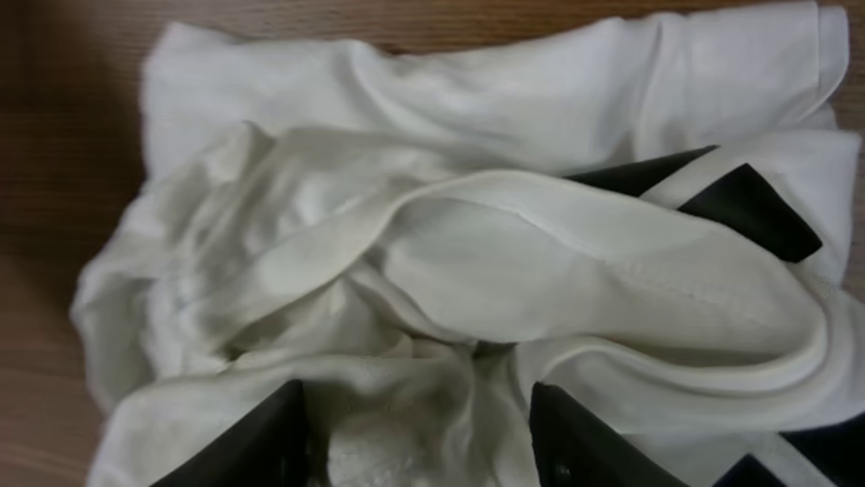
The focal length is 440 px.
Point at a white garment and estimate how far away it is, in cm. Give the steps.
Location: (356, 234)
Edge pixels: (88, 267), (850, 240)
Size in the image = √((850 - 88)² + (267 - 240)²) = 762 px
Actual size ≈ 19.4 cm
Distance = focal length × actual size / size in the image = 440 × 19.4 / 762 = 11.2 cm
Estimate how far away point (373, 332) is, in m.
0.107
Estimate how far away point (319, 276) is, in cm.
10.5
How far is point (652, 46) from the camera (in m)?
0.117
